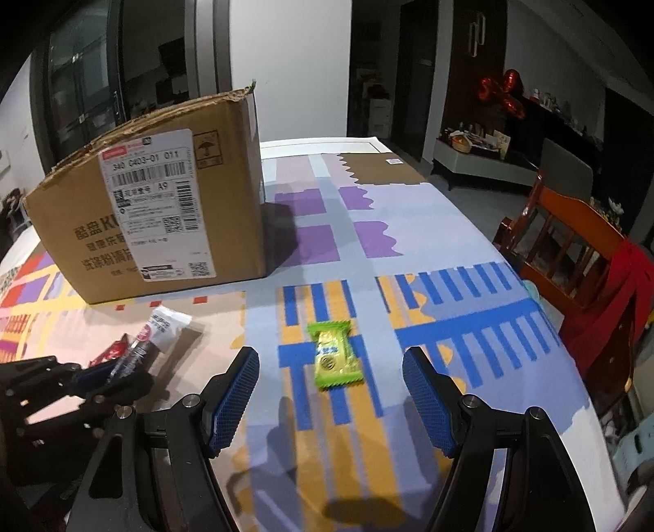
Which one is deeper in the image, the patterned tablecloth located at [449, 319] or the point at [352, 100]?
the point at [352, 100]
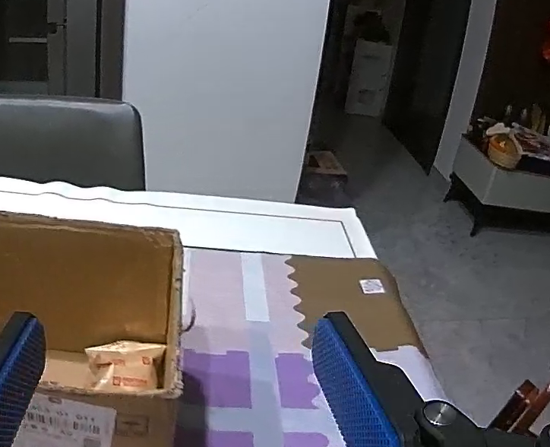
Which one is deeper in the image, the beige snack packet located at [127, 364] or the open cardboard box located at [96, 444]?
the beige snack packet
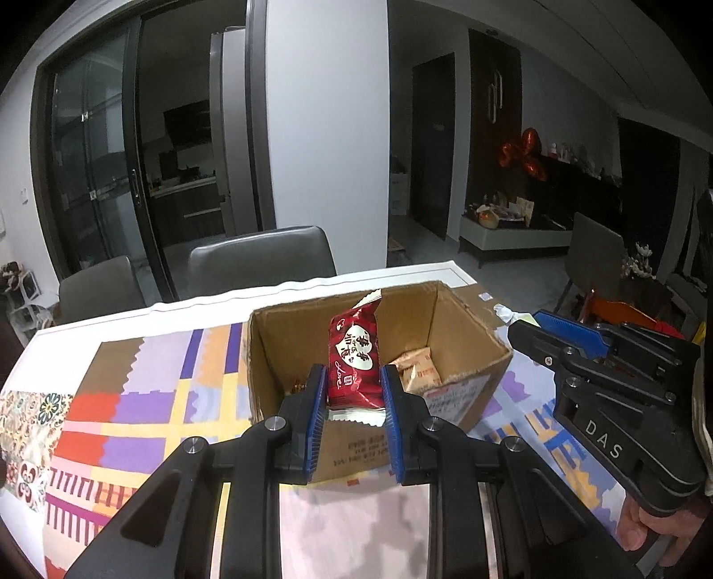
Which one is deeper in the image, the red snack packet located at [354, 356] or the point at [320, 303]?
the point at [320, 303]
